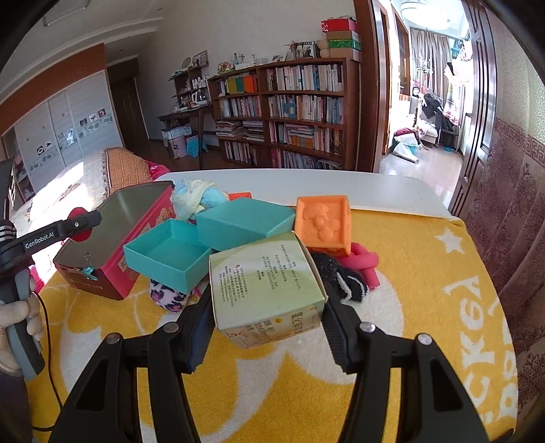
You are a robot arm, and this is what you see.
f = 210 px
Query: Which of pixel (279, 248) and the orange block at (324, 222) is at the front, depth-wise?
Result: pixel (279, 248)
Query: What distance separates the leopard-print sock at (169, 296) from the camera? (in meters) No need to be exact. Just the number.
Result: 0.19
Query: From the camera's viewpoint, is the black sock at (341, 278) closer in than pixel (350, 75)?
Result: yes
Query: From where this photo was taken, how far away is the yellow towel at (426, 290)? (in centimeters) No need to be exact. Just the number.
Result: 19
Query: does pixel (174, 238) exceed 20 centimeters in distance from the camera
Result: yes
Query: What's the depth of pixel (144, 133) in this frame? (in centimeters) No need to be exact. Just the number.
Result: 432
